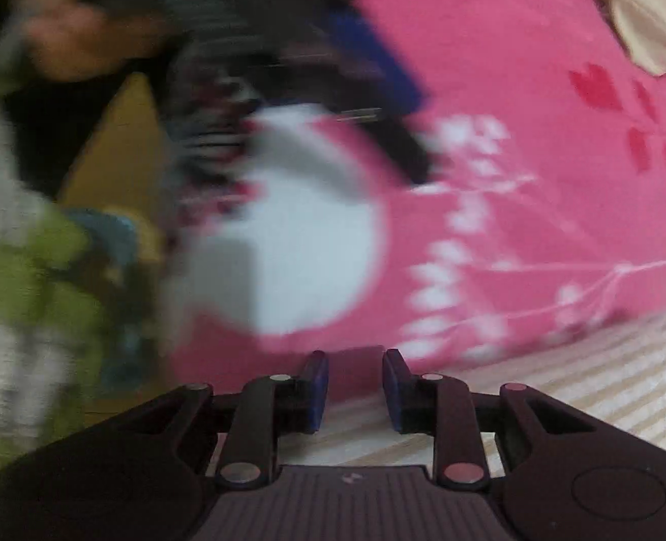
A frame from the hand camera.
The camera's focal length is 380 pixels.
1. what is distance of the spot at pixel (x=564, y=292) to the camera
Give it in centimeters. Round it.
20cm
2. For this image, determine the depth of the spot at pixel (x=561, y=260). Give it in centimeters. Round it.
20cm
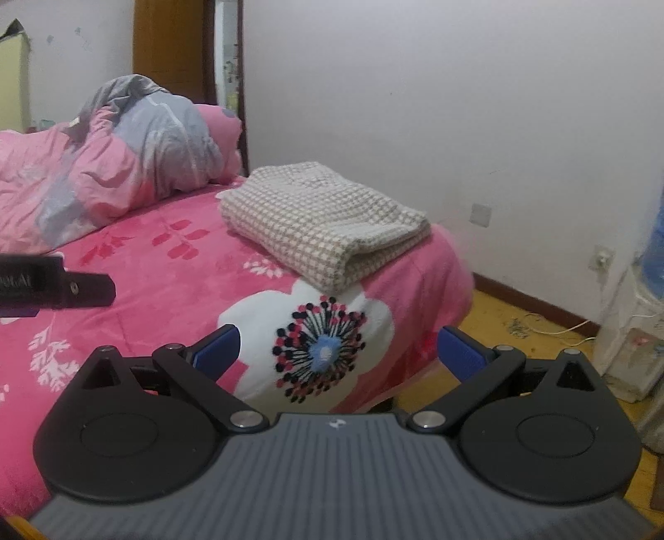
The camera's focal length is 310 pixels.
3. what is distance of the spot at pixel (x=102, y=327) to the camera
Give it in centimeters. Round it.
30cm
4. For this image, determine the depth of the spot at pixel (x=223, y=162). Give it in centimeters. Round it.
79cm
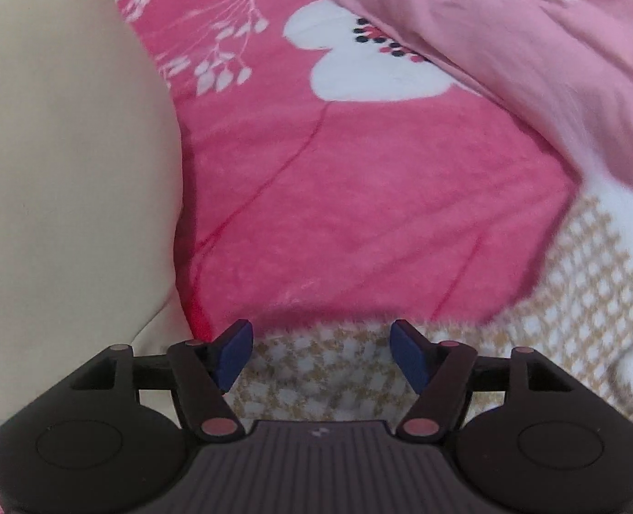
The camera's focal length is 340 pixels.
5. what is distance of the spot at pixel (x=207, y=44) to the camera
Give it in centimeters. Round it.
26cm
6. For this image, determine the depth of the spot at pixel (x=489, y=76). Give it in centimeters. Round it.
19cm
